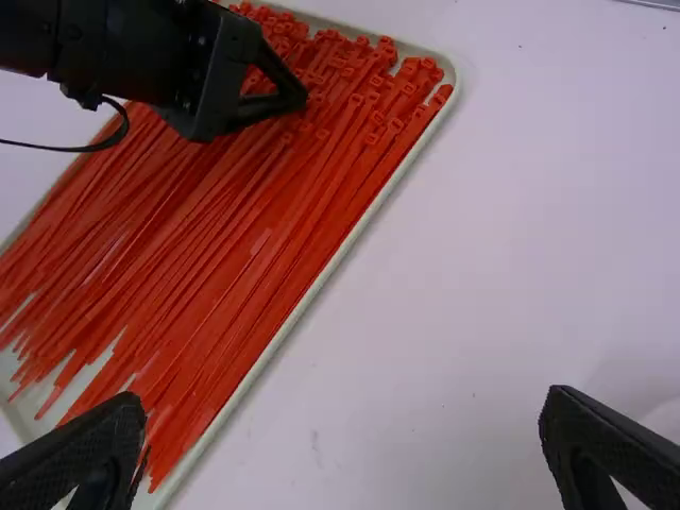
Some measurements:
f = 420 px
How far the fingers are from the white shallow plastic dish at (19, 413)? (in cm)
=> 30.6
